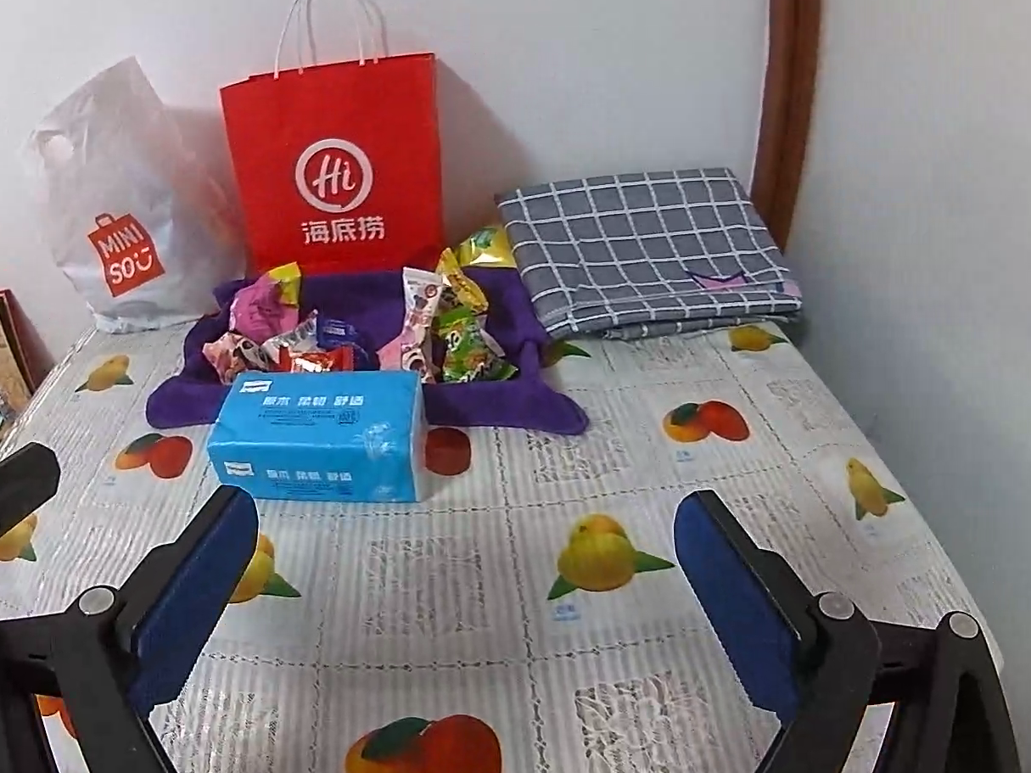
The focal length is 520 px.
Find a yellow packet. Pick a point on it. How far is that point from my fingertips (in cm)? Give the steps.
Where the fingertips would meet: at (471, 489), depth ~ 12.9 cm
Yellow packet: at (482, 249), depth ~ 60.5 cm
Ahead = object depth - fingertip depth = 60.5 - 12.9 = 47.6 cm
Right of the fingertips ~ 1.6 cm
Down from the fingertips ~ -14.9 cm
Total distance = sqrt(ahead**2 + right**2 + down**2) = sqrt(47.6**2 + 1.6**2 + (-14.9)**2) = 49.9 cm
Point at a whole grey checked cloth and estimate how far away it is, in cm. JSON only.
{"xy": [657, 253], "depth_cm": 58.8}
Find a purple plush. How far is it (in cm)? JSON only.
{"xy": [369, 302], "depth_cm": 58.9}
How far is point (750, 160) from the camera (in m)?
0.647
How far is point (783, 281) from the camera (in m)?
0.556
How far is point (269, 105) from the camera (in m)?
0.475
